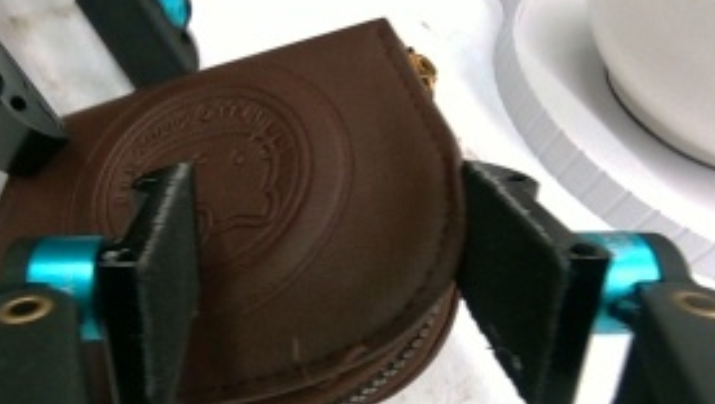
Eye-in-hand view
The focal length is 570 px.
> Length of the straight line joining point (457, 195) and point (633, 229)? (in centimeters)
Close to 13.0 cm.
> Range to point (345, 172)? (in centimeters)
10.0 cm, roughly.
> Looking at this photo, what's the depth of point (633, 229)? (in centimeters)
About 20.2 cm from the camera.
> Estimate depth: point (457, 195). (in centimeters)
Point (457, 195) sits about 9.7 cm away.
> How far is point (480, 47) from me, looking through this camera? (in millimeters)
I'd say 253 mm.
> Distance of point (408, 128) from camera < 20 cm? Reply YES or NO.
YES
